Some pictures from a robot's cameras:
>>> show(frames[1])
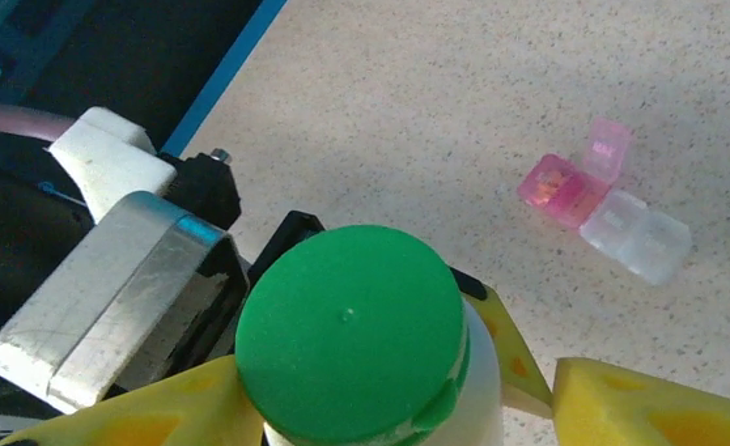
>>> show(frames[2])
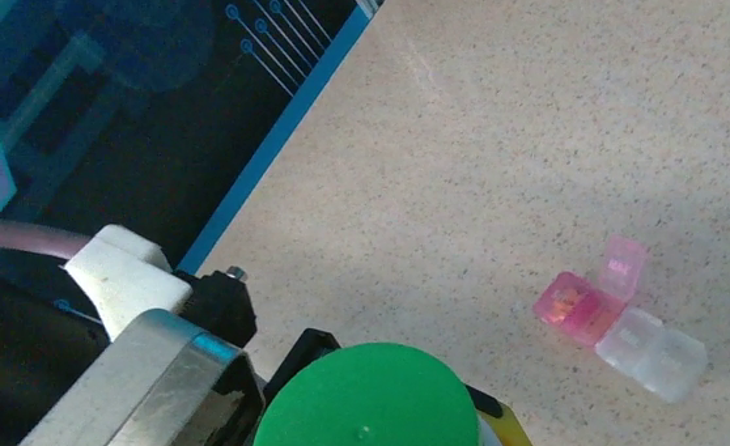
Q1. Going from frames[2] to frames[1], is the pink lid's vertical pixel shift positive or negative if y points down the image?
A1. Negative.

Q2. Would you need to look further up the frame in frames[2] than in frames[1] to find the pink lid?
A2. No.

